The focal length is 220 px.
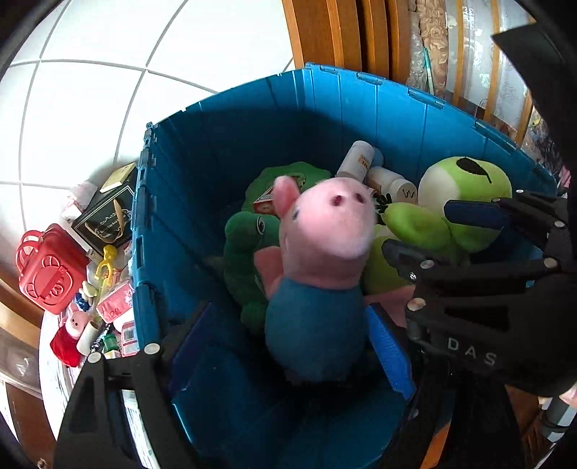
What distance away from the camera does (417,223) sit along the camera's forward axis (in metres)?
0.168

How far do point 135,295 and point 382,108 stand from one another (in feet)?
1.377

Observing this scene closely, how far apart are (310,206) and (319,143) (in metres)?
0.469

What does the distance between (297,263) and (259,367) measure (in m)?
0.107

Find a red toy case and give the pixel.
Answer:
(51, 271)

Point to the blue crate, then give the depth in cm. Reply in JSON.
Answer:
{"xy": [361, 119], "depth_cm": 36.9}

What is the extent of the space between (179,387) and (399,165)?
0.420m

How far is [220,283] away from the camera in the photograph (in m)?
0.243

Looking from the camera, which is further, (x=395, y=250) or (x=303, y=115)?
(x=303, y=115)

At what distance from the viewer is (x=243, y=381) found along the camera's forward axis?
143mm

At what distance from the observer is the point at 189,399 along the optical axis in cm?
8.1

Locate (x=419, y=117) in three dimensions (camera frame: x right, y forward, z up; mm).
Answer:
(200, 253, 192)

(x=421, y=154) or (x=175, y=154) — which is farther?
(x=175, y=154)

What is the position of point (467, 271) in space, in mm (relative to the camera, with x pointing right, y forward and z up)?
(78, 72, -12)

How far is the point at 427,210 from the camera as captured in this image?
17.3cm

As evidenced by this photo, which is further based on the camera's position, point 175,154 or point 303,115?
point 303,115

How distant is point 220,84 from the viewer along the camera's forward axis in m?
0.540

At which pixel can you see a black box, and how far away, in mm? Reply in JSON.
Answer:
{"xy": [108, 220], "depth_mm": 516}

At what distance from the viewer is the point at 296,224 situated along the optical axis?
15.8cm

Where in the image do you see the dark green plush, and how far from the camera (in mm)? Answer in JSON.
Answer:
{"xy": [249, 253], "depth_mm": 226}

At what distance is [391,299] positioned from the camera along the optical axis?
0.170 meters
